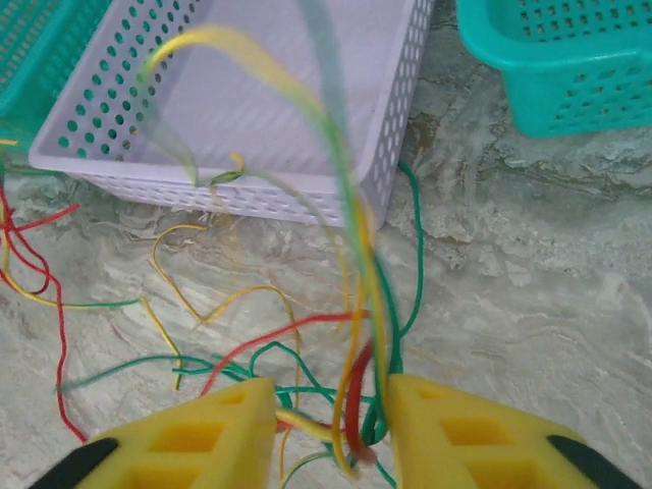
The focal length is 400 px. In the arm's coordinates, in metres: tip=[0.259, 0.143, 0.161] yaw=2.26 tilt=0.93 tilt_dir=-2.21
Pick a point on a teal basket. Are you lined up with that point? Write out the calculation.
Teal basket: pixel (574, 58)
Spot straight below the gripper: (414, 416)
Error right in the image ≈ 0.090 m
Error up in the image ≈ 0.122 m
Image right, in the arm's axes = (cos(yaw), sin(yaw)) = (cos(2.26), sin(2.26)) = (-0.636, 0.772)
Image up, in the arm's axes = (-sin(yaw), cos(yaw)) = (-0.772, -0.636)
Move = error right × image right + error up × image up = 0.090 × (-0.636, 0.772) + 0.122 × (-0.772, -0.636) = (-0.151, -0.008) m
New position = tip + move = (0.259, 0.143) + (-0.151, -0.008) = (0.108, 0.135) m
Distance to move = √((-0.151)² + (-0.008)²) = 0.151 m
Lined up (within 0.02 m)? 0.151 ≥ 0.02, so no
